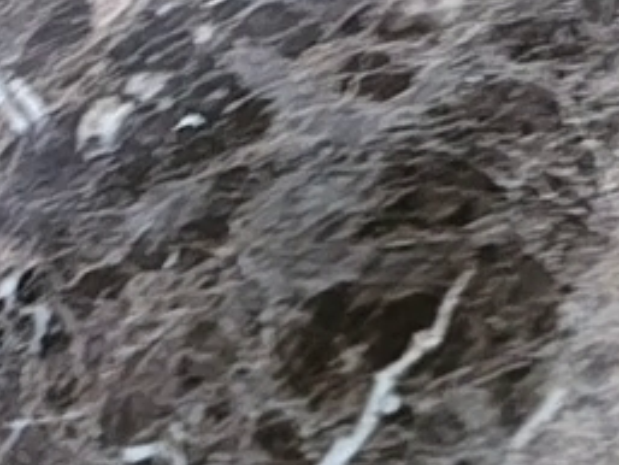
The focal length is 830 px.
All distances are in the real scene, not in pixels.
Euclidean distance the spot at (205, 215) to the spot at (504, 234)	7.2 centimeters
distance from camera to the spot at (104, 384)	18.9 centimeters
the spot at (504, 234) depth	19.5 centimeters
real distance the spot at (73, 458) to the spot at (591, 350)	12.6 centimeters
